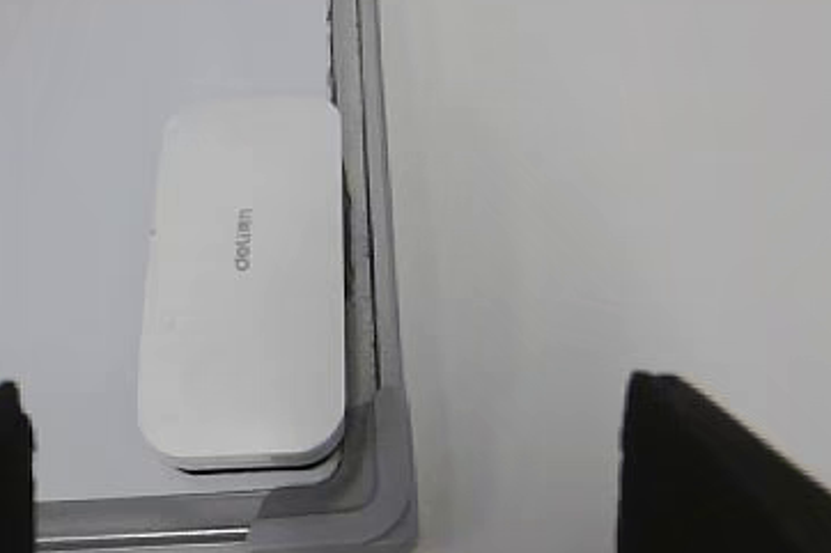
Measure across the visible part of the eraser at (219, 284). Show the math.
Actual span ~ 6.2 cm
Edge pixels: (145, 284), (343, 284)
Span in the image = 343 - 145 = 198 px
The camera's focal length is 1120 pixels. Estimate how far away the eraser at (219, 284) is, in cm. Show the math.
Depth = focal length * actual span / span in the image = 1120 * 6.2 / 198 = 35.1 cm
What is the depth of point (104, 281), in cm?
38.0
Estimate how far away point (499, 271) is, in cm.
37.6
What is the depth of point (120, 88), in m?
0.432
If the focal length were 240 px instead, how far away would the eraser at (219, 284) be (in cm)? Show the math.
Depth = focal length * actual span / span in the image = 240 * 6.2 / 198 = 7.5 cm
